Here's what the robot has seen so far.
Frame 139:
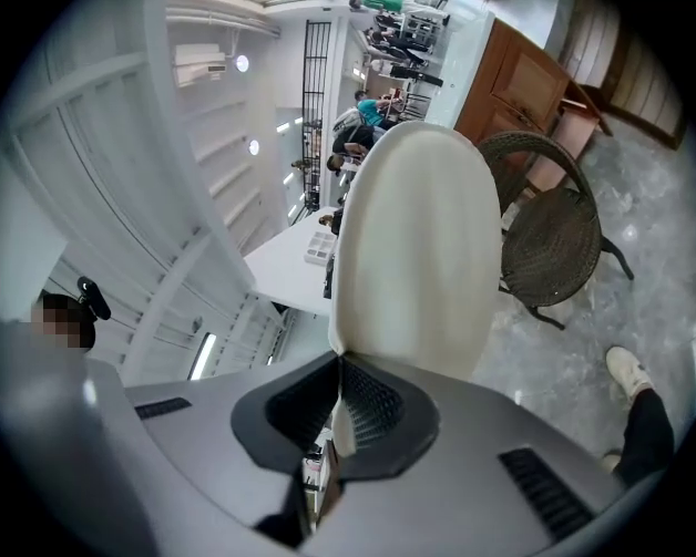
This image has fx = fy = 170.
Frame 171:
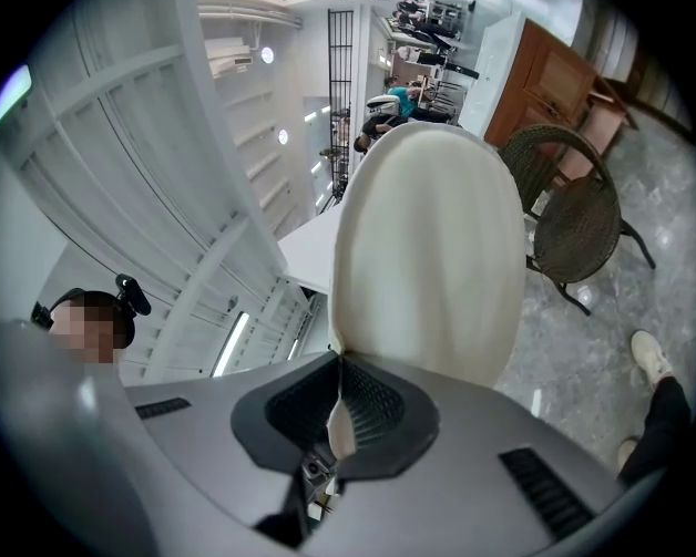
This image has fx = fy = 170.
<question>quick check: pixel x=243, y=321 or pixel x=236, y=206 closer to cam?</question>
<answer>pixel x=236, y=206</answer>
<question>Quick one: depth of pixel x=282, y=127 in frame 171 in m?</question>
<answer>4.67</answer>
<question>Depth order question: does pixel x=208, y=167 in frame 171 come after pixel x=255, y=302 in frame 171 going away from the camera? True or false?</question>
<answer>false</answer>
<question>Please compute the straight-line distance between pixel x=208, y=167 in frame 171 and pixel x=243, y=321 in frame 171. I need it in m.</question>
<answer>2.11</answer>
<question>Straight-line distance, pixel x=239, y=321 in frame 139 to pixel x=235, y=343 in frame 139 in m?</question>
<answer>0.57</answer>
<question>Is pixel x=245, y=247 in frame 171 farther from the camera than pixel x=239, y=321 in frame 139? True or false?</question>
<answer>false</answer>
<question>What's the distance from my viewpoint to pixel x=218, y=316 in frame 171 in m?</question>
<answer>2.15</answer>
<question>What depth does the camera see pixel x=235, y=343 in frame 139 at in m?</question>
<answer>3.16</answer>
